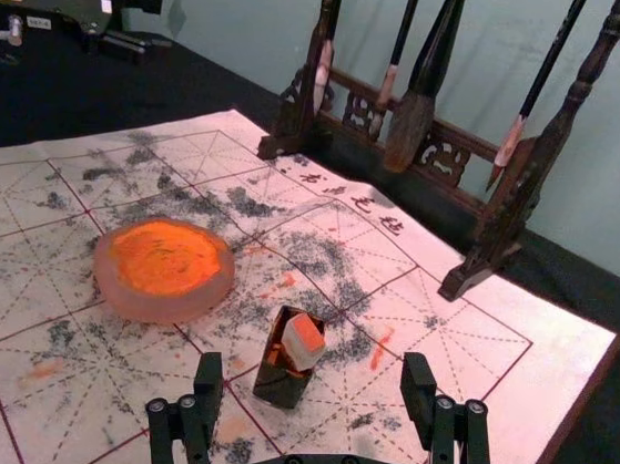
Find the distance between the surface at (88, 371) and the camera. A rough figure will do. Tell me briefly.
Approximately 24 cm.

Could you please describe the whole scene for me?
A pale calligraphy mat with dotted grid lines and dark ink smudges is spread over a dark surface, with a gripper's two black fingers at the bottom edge. On the mat are a rounded dish holding something bright orange and a small dark box with a pale, orange-ended block resting in it. Behind them, several brushes hang from a carved dark stand in front of a pale blue-green wall.

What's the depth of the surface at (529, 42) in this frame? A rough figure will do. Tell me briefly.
It's about 41 cm away.

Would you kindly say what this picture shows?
The picture shows a gripper over a calligraphy mat set with an orange-filled dish, a small block in a dark box, and a stand of hanging brushes.

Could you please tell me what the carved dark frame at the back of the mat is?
A brush stand.

